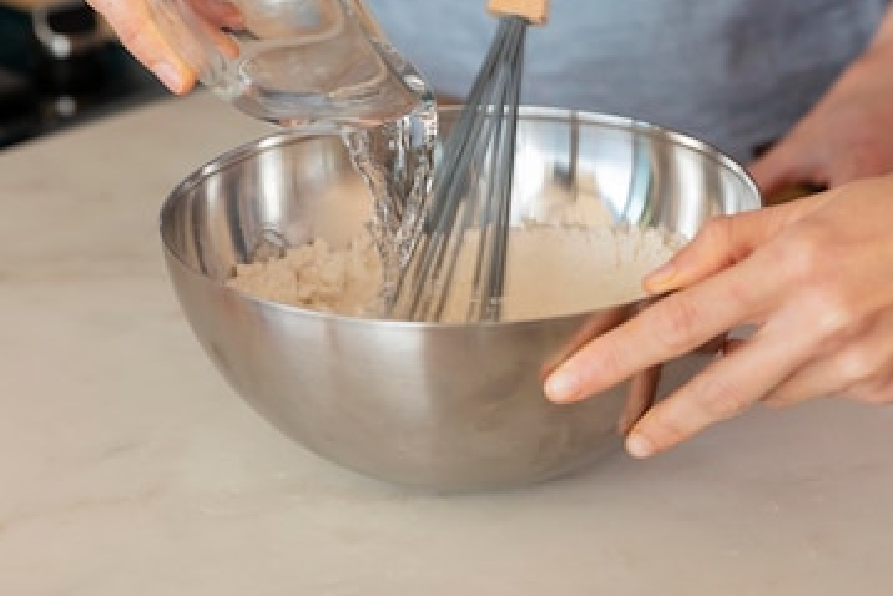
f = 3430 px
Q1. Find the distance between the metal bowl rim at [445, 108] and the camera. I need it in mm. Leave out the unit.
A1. 1310

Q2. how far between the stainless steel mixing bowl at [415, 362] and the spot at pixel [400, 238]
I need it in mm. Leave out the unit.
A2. 139

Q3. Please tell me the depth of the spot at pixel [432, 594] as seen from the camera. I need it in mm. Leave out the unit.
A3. 1111

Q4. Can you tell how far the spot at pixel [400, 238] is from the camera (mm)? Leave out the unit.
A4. 1235

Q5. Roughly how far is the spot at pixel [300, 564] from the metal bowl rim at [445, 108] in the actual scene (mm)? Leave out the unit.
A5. 242

